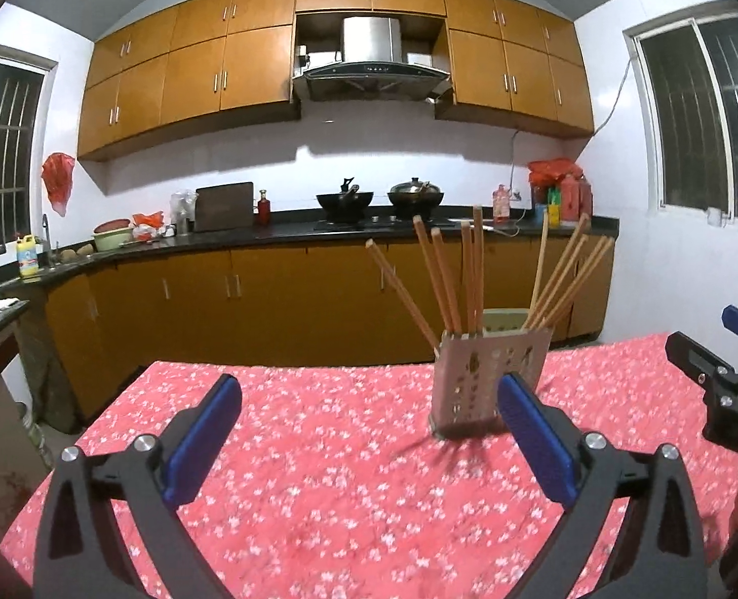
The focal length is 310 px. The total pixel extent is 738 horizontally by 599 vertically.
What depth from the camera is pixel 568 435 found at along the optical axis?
0.071m

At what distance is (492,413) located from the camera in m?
0.340

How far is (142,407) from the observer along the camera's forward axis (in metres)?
0.370

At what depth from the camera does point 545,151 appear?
190.8 cm

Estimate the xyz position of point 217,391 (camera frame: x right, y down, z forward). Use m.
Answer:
(-0.052, 0.032, 0.094)

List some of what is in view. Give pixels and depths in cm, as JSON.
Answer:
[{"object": "red floral cloth", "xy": [320, 467], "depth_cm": 30.8}, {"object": "perforated metal utensil holder", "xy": [478, 391], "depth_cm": 32.7}, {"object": "kitchen counter", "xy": [270, 237], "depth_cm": 139.2}]

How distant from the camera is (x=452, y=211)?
1.987m

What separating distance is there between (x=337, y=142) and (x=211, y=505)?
198.1 cm

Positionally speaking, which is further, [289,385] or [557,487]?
[289,385]

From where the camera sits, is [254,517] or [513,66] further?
[513,66]

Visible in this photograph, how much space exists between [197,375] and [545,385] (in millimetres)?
587

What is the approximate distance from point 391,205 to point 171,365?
170.1cm

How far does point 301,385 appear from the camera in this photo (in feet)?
1.532

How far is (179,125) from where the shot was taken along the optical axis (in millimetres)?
1403

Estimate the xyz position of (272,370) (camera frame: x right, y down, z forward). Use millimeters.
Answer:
(-164, 121, 503)

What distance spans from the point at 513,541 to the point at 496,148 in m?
2.261

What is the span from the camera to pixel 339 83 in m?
1.421

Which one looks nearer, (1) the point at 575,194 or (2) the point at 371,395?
(2) the point at 371,395
